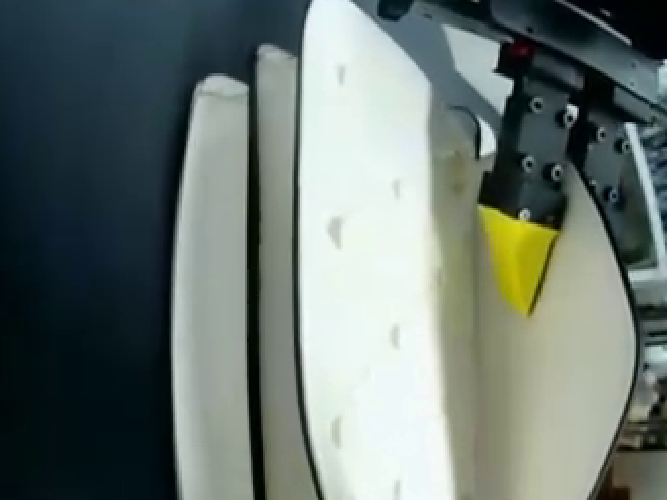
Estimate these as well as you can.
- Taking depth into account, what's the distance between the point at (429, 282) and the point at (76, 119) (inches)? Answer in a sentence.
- A straight line from the point at (429, 282) to the point at (76, 119) would be 5.0 in long.
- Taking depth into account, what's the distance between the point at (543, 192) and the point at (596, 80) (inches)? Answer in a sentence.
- A straight line from the point at (543, 192) to the point at (596, 80) would be 2.0 in long.
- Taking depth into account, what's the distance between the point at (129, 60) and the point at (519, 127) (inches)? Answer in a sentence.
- A straight line from the point at (129, 60) to the point at (519, 127) would be 5.3 in long.
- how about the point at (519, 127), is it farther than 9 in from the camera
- no
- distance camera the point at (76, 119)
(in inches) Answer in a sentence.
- The scene depth at the point at (76, 119) is 4.5 in.
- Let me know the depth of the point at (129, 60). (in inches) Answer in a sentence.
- Along the camera's viewing axis, the point at (129, 60) is 5.2 in out.
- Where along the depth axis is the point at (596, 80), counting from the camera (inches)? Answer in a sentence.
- The z-distance from the camera to the point at (596, 80) is 5.0 in.
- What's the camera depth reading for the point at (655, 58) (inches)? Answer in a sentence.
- From where the picture was taken, the point at (655, 58) is about 4.6 in away.
